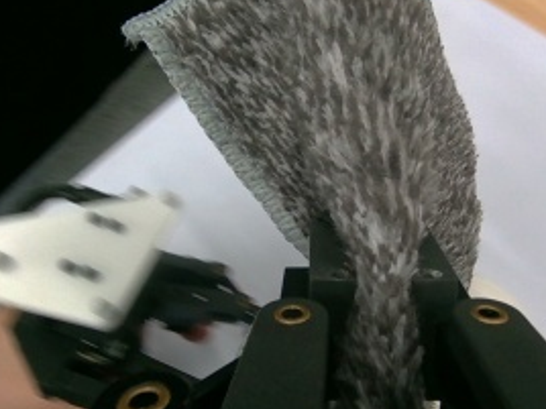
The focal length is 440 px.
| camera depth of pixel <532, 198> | 276 mm. |
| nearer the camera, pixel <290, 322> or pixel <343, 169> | Pixel <290, 322>. |
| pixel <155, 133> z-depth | 420 mm. |
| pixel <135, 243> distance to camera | 173 mm. |
